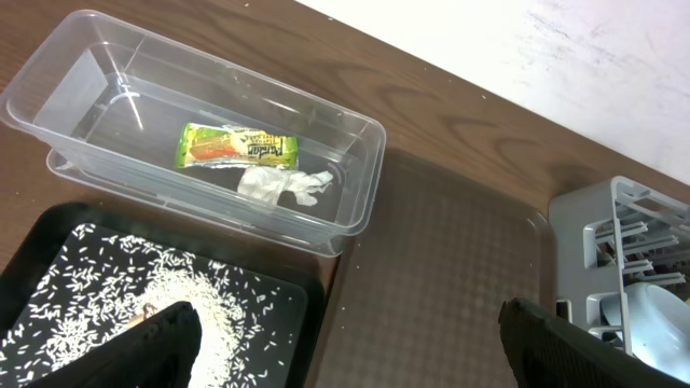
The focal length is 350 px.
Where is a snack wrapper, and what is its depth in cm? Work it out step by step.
Position in the image: (233, 146)
Edges: (178, 145), (298, 146)
Apparent size = √((298 − 178)² + (146 − 145)²) = 120 px
True size ≈ 13.4 cm
Distance from the camera = focal length × true size / apparent size = 350 × 13.4 / 120 = 39.1 cm
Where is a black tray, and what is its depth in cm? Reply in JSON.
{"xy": [66, 216], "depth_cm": 34.4}
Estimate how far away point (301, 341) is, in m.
0.369
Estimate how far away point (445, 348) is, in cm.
41.2
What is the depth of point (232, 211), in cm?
37.6
